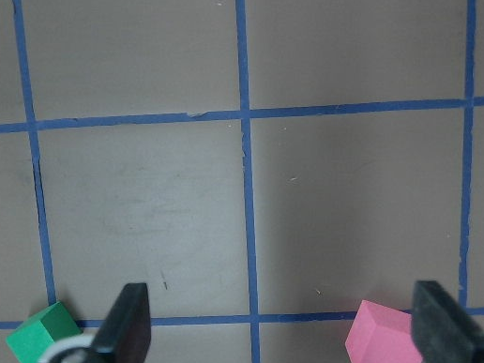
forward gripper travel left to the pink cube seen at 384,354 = 10.2 in
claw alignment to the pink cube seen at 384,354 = right by 4.8 in, then down by 7.6 in
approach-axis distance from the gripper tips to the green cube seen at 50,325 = 11.5 in
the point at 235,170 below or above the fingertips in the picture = above
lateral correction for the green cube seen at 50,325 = left
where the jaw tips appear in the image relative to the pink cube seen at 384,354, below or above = above
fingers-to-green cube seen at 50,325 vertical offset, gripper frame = down by 7.2 in
